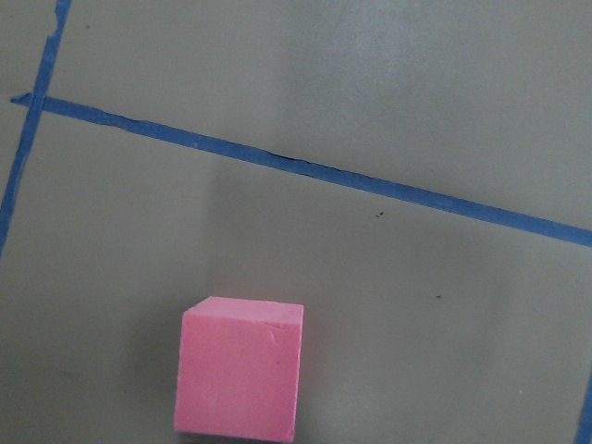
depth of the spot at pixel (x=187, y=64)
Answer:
About 11.2 inches
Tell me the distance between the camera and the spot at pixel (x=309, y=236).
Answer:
About 11.0 inches
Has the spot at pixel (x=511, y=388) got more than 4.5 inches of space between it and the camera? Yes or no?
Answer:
Yes
